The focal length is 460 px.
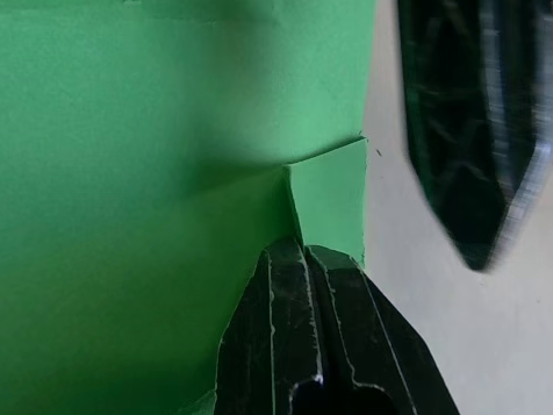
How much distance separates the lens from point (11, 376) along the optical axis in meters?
0.072

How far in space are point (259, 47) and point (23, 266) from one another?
0.242 ft

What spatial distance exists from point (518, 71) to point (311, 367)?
0.057 meters

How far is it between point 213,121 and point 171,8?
0.026m

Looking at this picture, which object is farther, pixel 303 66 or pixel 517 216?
pixel 303 66

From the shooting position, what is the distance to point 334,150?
0.127 metres

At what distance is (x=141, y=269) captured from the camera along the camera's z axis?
0.285ft

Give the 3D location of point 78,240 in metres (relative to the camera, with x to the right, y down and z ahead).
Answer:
(-0.036, 0.006, 0.082)

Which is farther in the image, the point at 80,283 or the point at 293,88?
the point at 293,88

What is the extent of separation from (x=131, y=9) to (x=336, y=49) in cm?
6.1

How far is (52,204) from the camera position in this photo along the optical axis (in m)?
0.079

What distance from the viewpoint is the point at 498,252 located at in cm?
8.7

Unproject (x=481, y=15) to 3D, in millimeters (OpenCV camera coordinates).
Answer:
(33, -31, 72)

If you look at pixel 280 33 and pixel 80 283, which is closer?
pixel 80 283

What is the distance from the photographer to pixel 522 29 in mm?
72

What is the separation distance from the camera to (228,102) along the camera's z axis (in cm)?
10.7

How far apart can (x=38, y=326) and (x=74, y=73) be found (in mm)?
45

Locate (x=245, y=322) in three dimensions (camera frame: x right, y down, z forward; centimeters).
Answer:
(-0.5, 1.8, 7.0)

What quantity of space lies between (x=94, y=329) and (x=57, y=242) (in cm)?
1.7

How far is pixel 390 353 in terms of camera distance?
0.212 feet

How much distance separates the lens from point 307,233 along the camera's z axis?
10.8 cm
